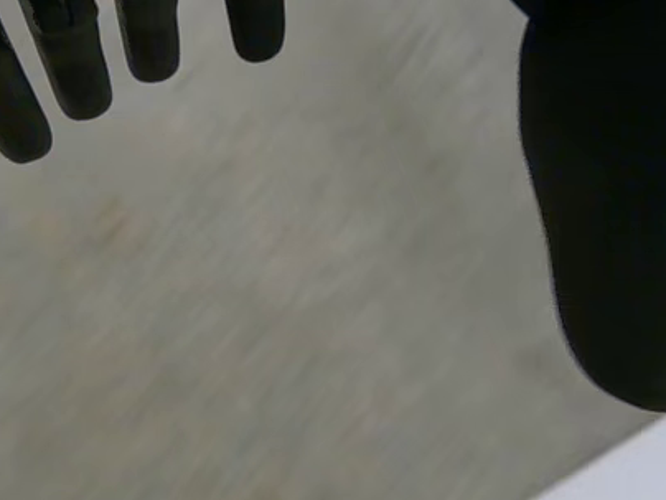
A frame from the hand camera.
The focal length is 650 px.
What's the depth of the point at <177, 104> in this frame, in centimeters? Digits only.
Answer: 58.0
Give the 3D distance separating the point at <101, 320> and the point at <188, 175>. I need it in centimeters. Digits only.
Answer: 15.0
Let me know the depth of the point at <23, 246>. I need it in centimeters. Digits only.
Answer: 54.3
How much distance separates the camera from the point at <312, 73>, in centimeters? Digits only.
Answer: 60.7
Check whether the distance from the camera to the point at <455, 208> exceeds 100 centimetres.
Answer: no
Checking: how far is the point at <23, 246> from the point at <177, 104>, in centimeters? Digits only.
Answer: 18.5
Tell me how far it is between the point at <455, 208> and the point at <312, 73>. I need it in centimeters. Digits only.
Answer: 18.2
